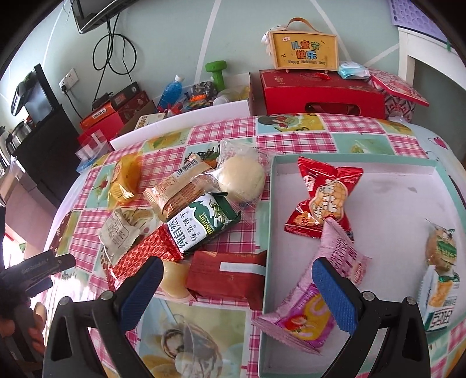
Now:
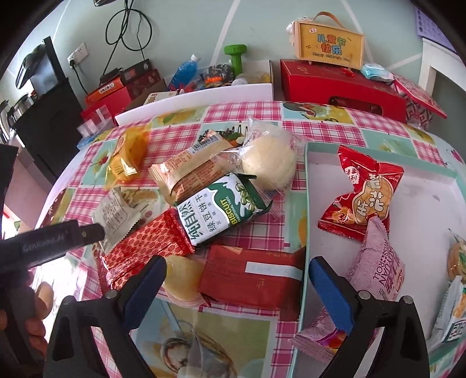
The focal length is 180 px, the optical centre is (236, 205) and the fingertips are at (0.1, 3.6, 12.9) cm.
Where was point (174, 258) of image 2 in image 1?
[168, 263]
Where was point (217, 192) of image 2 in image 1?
[196, 209]
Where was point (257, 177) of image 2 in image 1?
[228, 193]
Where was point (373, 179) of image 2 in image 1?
[328, 184]
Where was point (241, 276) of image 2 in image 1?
[216, 274]
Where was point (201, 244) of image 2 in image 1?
[188, 251]
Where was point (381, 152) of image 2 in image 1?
[348, 155]
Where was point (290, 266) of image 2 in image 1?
[254, 264]
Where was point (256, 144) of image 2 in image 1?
[226, 165]
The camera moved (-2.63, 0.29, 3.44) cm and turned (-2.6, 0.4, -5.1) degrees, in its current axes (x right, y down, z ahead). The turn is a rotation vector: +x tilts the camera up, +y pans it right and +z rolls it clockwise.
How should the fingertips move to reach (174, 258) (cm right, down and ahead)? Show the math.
In image 1: (168, 263)
Lens distortion: too large to triangulate
Estimated depth ≈ 12.0 cm
Right of the camera ≈ -4.4 cm
Down from the camera ≈ 3.8 cm
From the fingertips = (right, down, depth) - fingertips = (-4.4, 3.8, 12.0) - (0.1, 3.6, 12.9) = (-4.5, 0.2, -0.9) cm
Would the fingertips close on that exact spot? maybe
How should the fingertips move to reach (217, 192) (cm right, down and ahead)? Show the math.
In image 1: (196, 209)
Lens distortion: small
With the camera's turn undone = (196, 209) rotated by (2.6, -0.4, 5.1) degrees = (195, 197)
Disparity in x = 195 - 217 = -22 px
Pixels from centre = 195 - 236 = -41 px
Depth = (focal length × move right - pixels from centre × move ahead) / disparity = (180 × (-2.63) - (-41) × 3.44) / (-22) = (-473.4 - (-141.04)) / (-22) = -332.36 / (-22) = 15.1 cm
Right of the camera = (x - centre x) × depth / focal length = (217 - 236) × 15.1 / 180 = -1.6 cm
Down from the camera = (y - centre y) × depth / focal length = (192 - 205) × 15.1 / 180 = -1.1 cm
From the fingertips = (right, down, depth) - fingertips = (-1.6, -1.1, 15.1) - (0.1, 3.6, 12.9) = (-1.7, -4.7, 2.2) cm
Would the fingertips close on that exact spot? no
